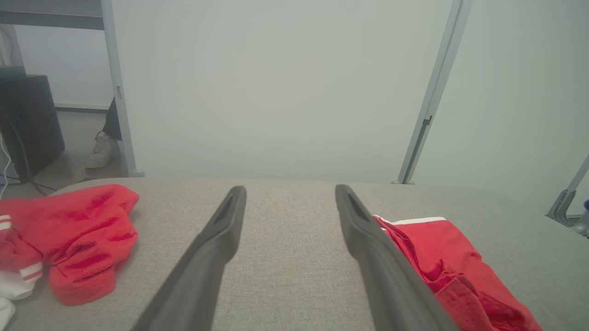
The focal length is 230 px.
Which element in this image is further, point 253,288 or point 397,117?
point 397,117

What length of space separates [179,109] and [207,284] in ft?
2.369

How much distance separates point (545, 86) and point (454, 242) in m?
0.991

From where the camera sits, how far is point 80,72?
7.130 feet

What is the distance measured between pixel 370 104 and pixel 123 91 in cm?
74.5

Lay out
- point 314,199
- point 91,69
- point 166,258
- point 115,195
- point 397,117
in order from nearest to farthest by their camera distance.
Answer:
point 166,258 < point 115,195 < point 314,199 < point 397,117 < point 91,69

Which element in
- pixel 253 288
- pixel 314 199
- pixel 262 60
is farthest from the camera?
pixel 262 60

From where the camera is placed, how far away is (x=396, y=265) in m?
0.064

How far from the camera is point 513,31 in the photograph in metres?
0.690

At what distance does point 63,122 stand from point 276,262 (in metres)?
2.628

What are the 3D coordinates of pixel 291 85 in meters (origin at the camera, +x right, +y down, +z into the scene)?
(-0.010, -0.274, 0.684)

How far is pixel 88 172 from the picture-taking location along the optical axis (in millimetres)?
1238

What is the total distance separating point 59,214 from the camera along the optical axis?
23.4cm

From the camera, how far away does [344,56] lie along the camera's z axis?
670 millimetres

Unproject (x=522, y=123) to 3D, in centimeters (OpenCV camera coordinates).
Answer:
(89.3, -20.6, 84.8)

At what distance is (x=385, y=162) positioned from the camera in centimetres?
84.6

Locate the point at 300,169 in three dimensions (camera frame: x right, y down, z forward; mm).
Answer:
(23, -24, 811)

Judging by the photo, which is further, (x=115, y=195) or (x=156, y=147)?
(x=156, y=147)

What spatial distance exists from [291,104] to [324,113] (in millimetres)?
112

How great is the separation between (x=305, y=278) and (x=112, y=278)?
0.194m

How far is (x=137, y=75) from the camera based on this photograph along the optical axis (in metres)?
0.614

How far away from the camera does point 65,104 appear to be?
2.266m

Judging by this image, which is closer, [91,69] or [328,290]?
[328,290]
